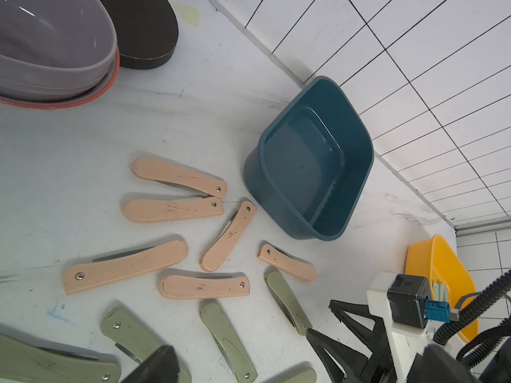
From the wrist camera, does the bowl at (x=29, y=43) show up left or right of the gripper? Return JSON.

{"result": "left"}

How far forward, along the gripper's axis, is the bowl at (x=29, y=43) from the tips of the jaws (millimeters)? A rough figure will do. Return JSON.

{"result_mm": 177}

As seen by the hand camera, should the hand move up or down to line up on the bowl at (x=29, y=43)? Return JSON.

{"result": "up"}

